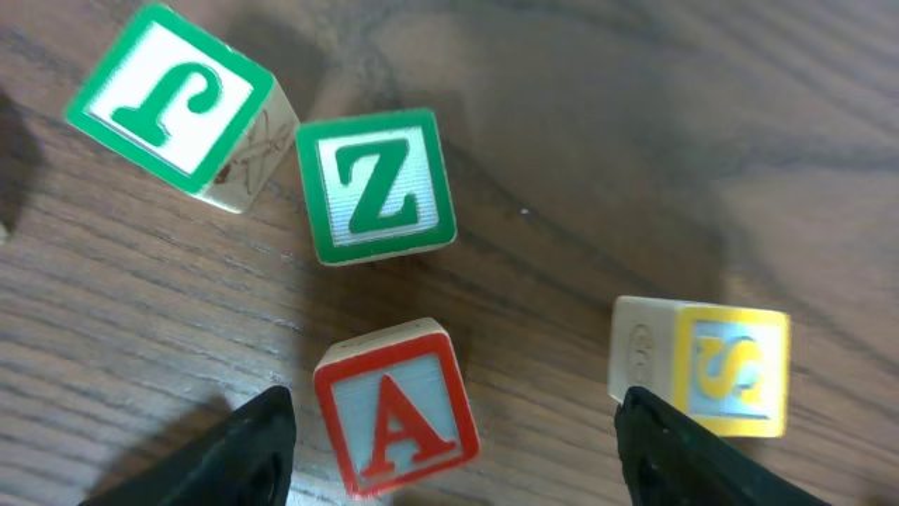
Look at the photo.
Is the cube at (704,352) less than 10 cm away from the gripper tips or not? Yes
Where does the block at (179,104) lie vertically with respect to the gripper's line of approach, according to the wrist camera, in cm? 5.9 cm up
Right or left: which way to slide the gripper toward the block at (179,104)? Left
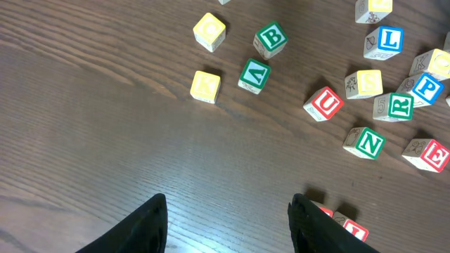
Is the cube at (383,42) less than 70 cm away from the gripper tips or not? Yes
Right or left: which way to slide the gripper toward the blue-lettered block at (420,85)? Right
